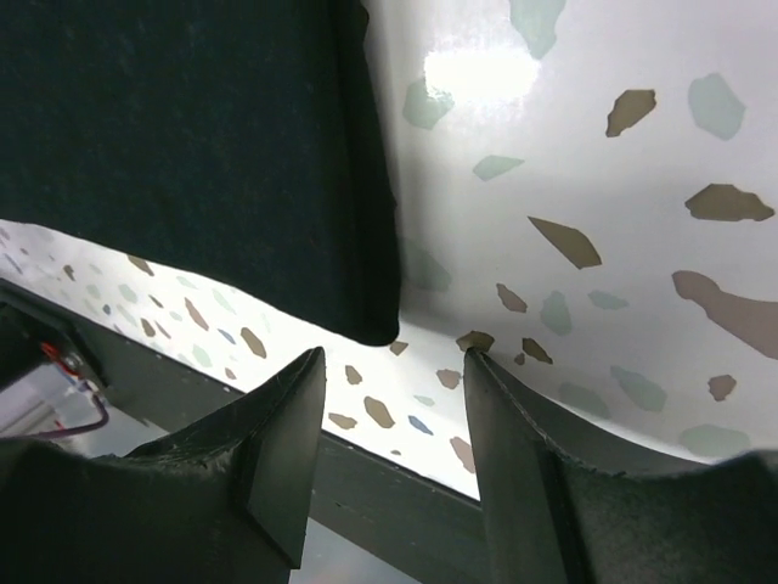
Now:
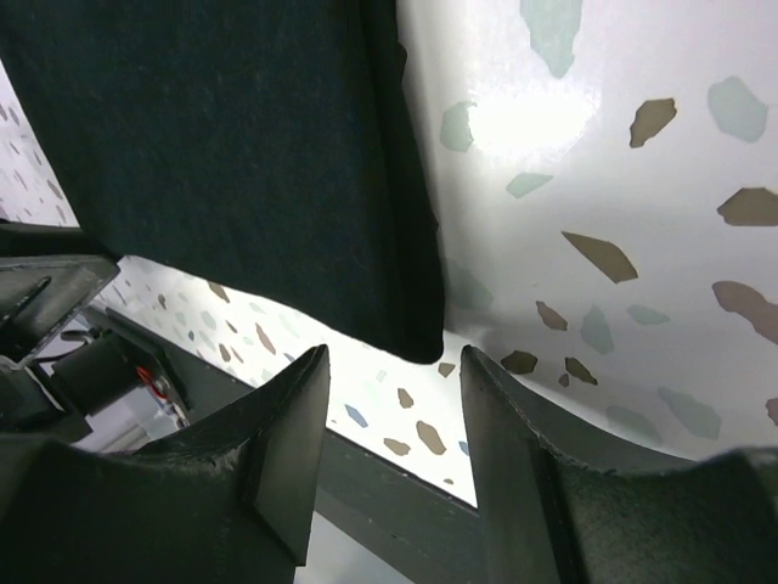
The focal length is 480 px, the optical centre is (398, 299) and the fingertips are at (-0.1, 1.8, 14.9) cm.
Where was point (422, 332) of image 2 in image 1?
[378, 314]
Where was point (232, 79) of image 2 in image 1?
[158, 29]
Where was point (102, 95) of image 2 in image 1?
out of view
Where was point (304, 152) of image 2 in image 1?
[250, 122]
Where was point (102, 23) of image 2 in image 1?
out of view
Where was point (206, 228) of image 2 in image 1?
[126, 198]
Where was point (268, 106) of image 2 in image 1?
[204, 65]
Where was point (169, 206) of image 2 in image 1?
[77, 169]
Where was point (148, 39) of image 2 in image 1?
out of view
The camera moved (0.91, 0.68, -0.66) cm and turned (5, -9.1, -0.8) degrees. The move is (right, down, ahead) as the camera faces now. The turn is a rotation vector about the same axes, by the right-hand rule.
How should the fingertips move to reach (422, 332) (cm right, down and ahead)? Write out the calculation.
In image 1: (378, 314)
Lens distortion: small
Without the rotation = (378, 314) rotated by (-5, 9.1, 0.8) degrees = (454, 357)
Shift in x = 454 - 422 = 32 px
Pixels from centre = 454 - 398 = 56 px
Depth = (focal length * move right - pixels from centre * move ahead) / shift = (480 * 0.91 - 56 * (-0.66)) / 32 = (436.8 - (-36.96)) / 32 = 473.76 / 32 = 14.8 cm
Right of the camera = (x - centre x) * depth / focal length = (422 - 398) * 14.8 / 480 = 0.7 cm
Down from the camera = (y - centre y) * depth / focal length = (332 - 299) * 14.8 / 480 = 1.0 cm
From the fingertips = (right, down, depth) - fingertips = (0.7, 1.0, 14.8) - (-0.1, 1.8, 14.9) = (0.8, -0.8, -0.1) cm
Between the fingers? maybe
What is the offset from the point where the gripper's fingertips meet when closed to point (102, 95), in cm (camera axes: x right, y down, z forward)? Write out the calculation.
In image 1: out of view, so can't triangulate
Depth by eye ≈ 20.2 cm
Right of the camera ≈ -12.7 cm
Down from the camera ≈ -8.7 cm
From the fingertips = (right, down, depth) - fingertips = (-12.7, -8.7, 20.2) - (-0.1, 1.8, 14.9) = (-12.6, -10.5, 5.3) cm
Between the fingers? no
